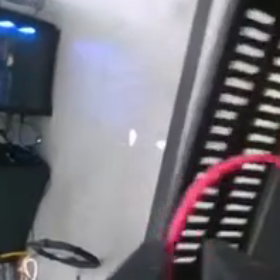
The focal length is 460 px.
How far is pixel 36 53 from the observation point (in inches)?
90.92

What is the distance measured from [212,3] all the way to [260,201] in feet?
4.928

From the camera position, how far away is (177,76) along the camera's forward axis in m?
1.715

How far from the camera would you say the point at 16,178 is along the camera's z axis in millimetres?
2180

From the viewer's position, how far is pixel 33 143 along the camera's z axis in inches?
95.56

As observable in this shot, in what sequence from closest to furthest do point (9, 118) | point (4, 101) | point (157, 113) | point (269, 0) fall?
1. point (269, 0)
2. point (157, 113)
3. point (4, 101)
4. point (9, 118)

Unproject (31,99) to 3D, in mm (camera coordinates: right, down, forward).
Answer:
(-538, -196, 2310)

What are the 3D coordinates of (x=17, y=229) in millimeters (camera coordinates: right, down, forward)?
(-618, 454, 2281)

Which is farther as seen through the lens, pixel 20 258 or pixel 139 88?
pixel 20 258

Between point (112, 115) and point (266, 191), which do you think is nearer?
point (266, 191)

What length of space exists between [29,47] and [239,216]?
86.89 inches

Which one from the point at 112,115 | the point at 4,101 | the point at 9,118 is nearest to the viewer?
the point at 112,115

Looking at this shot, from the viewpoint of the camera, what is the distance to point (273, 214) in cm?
21.7

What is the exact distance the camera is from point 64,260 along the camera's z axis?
201.8cm

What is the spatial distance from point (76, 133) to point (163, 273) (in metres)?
2.106

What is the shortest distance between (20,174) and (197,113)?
2.095 m

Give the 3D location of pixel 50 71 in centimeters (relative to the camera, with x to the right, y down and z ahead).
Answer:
(-45.4, -34.1, 235.8)

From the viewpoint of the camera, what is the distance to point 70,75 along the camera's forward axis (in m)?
2.267

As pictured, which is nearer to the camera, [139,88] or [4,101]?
[139,88]

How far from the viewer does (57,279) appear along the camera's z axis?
7.093ft

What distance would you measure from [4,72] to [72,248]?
3.067ft

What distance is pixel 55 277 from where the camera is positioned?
2174 millimetres

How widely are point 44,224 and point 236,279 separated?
7.611 ft
